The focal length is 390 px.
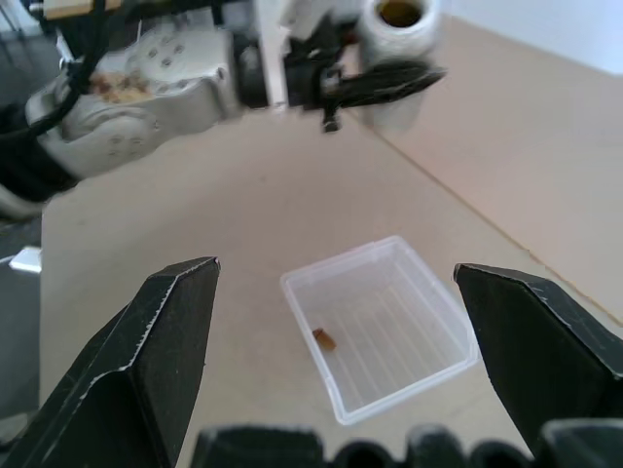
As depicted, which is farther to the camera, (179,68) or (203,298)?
(179,68)

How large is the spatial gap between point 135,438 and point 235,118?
21.3cm

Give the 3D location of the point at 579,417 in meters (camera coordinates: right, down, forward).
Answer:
(0.045, 0.030, 0.063)

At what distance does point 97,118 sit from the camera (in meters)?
0.221

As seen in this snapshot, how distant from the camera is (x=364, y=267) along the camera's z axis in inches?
12.09

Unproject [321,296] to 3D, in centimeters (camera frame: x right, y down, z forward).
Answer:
(1.2, 4.8, 29.9)

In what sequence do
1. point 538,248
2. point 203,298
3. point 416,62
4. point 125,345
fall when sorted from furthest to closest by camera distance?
point 538,248
point 416,62
point 203,298
point 125,345

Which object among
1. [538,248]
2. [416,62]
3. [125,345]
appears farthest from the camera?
[538,248]

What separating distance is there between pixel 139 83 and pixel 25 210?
0.128 meters

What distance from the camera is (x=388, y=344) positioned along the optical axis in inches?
10.82

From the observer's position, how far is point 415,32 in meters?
0.204

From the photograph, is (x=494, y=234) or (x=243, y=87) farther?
(x=494, y=234)

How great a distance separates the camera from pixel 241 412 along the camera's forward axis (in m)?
0.251

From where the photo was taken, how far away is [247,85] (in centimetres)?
22.5

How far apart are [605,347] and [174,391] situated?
7.4 cm

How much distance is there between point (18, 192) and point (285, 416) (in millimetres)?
229

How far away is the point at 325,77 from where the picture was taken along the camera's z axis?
0.220 metres

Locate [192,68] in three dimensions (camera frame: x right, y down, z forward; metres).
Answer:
(-0.065, -0.094, 0.216)

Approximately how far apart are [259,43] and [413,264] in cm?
19.5

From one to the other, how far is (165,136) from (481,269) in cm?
21.1

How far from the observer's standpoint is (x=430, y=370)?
0.256m

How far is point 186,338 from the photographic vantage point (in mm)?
78

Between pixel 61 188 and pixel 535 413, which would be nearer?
pixel 535 413
